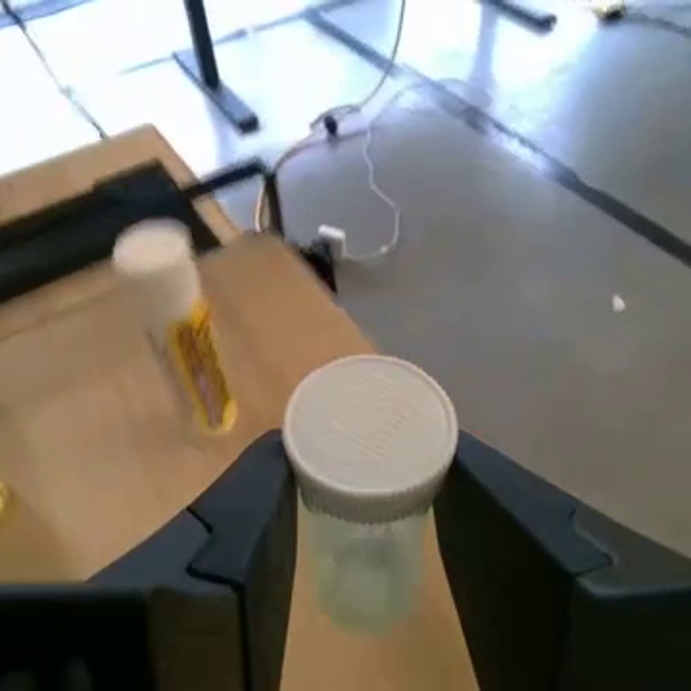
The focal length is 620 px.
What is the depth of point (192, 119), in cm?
230.7
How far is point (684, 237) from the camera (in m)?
1.69
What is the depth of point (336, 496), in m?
0.09
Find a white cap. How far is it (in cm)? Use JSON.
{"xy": [369, 421], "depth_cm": 9.1}
